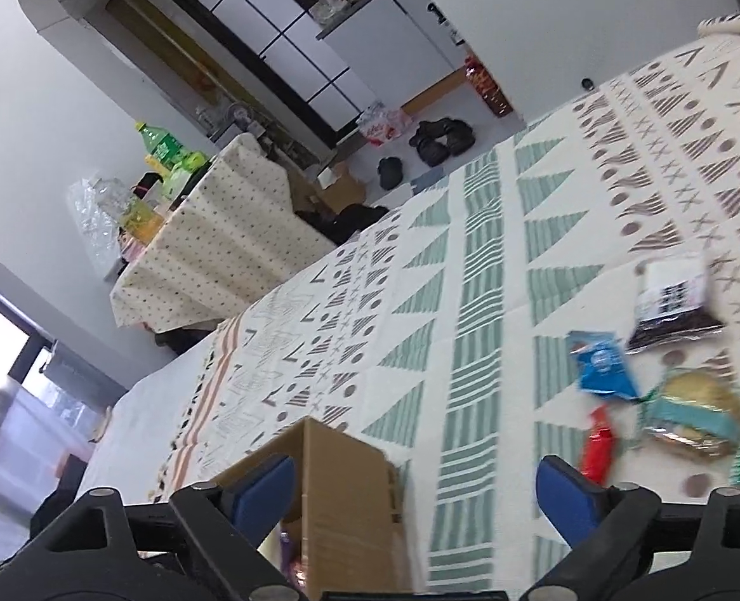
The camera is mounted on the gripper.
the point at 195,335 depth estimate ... 5.3 feet
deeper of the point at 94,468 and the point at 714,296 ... the point at 94,468
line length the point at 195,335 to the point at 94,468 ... 1.9 feet
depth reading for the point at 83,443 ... 8.0 feet
